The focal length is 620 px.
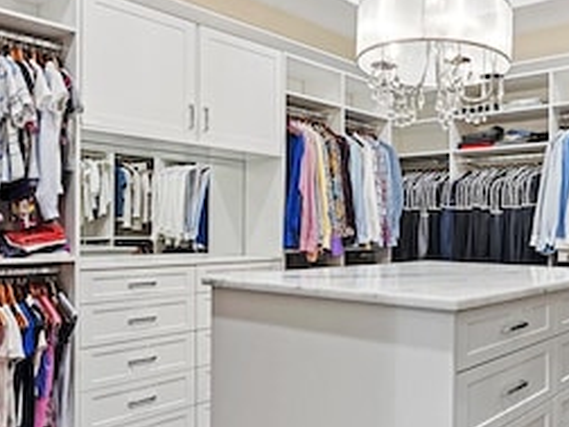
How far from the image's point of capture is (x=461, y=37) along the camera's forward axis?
2253 millimetres

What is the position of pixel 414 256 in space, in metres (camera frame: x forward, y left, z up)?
(4.77, -1.03, -0.34)

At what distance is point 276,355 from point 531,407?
79 cm

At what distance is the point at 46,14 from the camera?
3.39m

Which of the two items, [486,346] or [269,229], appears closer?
[486,346]

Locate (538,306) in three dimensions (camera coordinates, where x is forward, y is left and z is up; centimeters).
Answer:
(184, -80, -29)

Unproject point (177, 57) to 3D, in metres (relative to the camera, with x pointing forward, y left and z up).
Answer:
(3.53, 0.52, 0.82)

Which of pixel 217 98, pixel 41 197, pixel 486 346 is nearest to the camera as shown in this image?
pixel 486 346

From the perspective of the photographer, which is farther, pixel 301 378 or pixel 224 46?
pixel 224 46

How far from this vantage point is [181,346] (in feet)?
11.5

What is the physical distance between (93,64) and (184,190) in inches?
36.3

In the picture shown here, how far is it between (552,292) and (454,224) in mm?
2611

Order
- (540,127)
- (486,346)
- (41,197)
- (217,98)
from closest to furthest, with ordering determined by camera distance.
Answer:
(486,346), (41,197), (217,98), (540,127)

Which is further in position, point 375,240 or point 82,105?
point 375,240

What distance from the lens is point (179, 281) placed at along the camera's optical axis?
11.5 feet

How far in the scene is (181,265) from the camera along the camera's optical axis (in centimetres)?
353

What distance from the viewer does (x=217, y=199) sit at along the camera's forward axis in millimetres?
4057

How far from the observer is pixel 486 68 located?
251cm

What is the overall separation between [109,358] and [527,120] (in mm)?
3250

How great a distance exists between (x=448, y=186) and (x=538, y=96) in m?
0.94

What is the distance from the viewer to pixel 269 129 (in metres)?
3.95

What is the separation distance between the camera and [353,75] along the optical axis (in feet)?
14.7

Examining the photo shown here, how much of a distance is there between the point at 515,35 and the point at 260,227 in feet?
7.61
